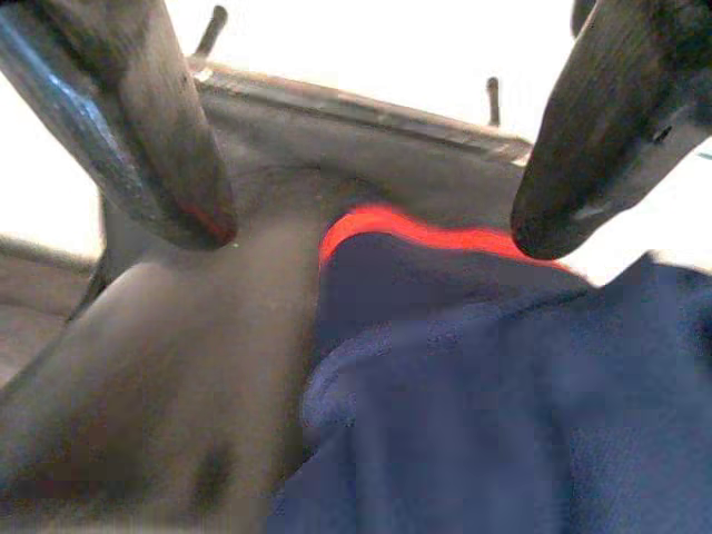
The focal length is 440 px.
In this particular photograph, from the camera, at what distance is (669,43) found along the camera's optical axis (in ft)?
0.187

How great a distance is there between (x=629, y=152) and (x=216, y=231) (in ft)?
0.250

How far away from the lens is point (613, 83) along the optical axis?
0.066 m

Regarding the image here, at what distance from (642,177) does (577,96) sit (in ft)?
0.056

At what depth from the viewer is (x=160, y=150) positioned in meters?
0.067

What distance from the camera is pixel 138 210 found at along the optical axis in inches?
2.94

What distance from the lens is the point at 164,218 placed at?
0.077 metres

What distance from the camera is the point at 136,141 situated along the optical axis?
62 mm

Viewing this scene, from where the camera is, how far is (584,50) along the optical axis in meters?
0.070

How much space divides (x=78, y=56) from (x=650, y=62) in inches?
2.95

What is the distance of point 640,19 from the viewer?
2.35 inches

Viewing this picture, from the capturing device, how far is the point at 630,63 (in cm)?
6.2

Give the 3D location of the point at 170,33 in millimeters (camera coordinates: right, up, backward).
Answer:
(-28, 37, -67)

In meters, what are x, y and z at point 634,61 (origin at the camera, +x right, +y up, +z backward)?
(0.040, 0.030, -0.062)

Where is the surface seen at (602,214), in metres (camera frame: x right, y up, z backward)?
(0.044, 0.011, -0.078)

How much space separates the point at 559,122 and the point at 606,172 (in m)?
0.014
